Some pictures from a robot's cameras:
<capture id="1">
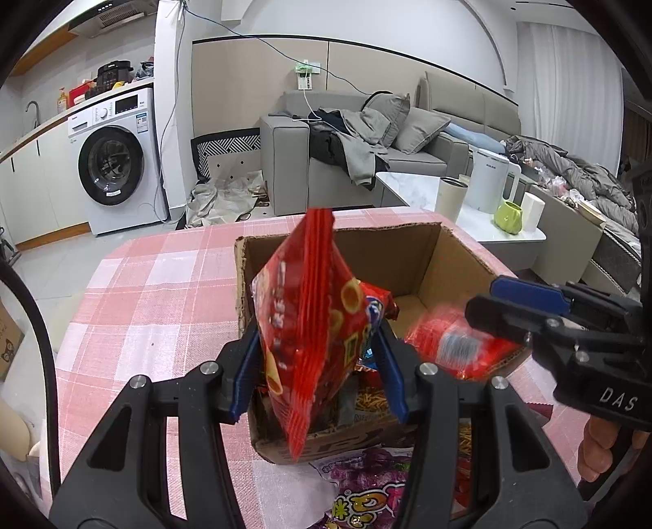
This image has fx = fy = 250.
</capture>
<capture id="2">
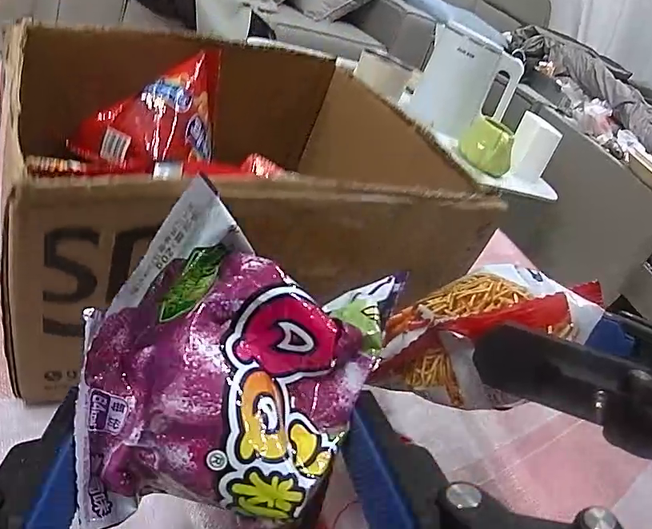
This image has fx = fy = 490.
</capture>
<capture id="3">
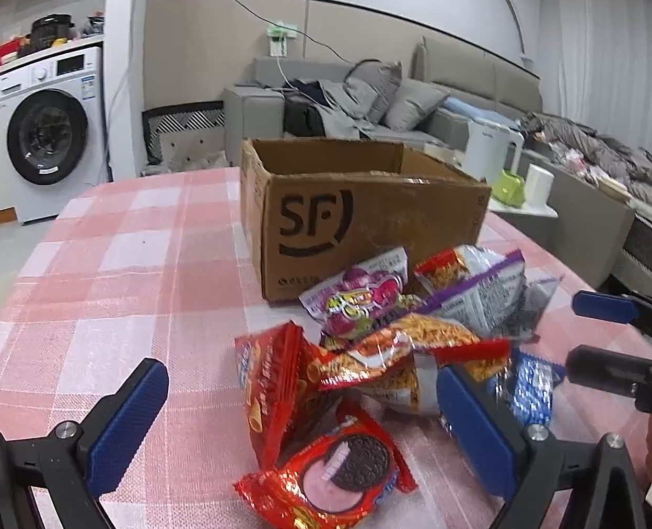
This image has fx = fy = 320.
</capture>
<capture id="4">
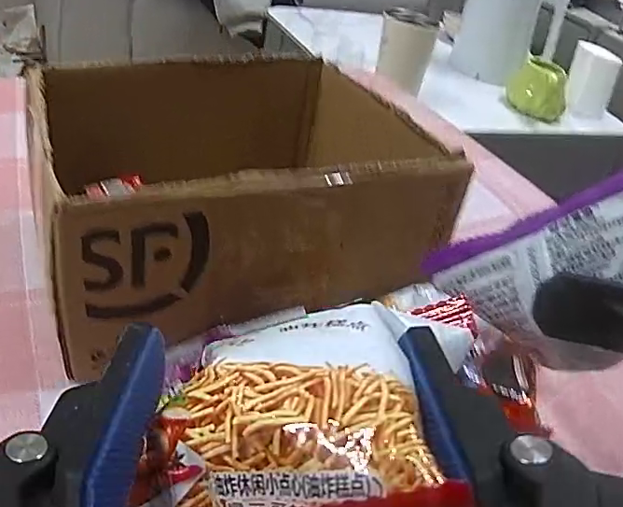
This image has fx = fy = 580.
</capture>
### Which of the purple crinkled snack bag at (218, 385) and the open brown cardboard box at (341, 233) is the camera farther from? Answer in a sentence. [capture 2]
Of the purple crinkled snack bag at (218, 385) and the open brown cardboard box at (341, 233), the camera is farther from the open brown cardboard box.

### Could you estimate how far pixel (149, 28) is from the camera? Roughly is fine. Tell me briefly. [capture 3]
The scene depth at pixel (149, 28) is 1534 millimetres.

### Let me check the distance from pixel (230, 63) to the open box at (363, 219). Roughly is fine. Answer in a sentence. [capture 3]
As the crow flies, pixel (230, 63) to the open box at (363, 219) is 2288 millimetres.

